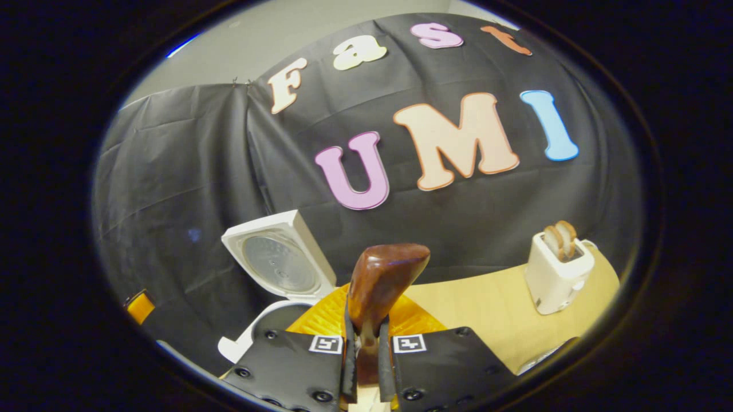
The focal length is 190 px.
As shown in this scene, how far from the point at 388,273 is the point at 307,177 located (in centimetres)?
67.3

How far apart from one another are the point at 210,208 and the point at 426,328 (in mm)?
1020

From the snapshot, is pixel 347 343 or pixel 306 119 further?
pixel 306 119

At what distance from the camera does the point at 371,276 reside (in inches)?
2.86

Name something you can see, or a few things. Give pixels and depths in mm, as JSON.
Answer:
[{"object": "dark brown wooden spoon", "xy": [381, 286], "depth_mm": 73}]

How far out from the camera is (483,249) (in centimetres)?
57.3

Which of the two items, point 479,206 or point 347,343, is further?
point 479,206

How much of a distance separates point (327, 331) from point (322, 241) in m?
0.71

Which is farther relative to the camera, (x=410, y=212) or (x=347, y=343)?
(x=410, y=212)

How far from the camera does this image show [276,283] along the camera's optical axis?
0.40 m

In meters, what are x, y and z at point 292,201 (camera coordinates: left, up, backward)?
(0.314, 0.040, -0.736)

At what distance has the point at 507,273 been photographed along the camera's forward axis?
1.448ft

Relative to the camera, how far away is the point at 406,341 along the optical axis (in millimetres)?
62

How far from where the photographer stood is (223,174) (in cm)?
70.6

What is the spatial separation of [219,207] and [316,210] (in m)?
0.55

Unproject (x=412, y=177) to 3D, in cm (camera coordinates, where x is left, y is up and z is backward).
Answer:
(-15.2, 12.3, -59.4)

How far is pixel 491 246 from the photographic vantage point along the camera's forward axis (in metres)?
0.56

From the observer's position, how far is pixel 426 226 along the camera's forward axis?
0.63 meters
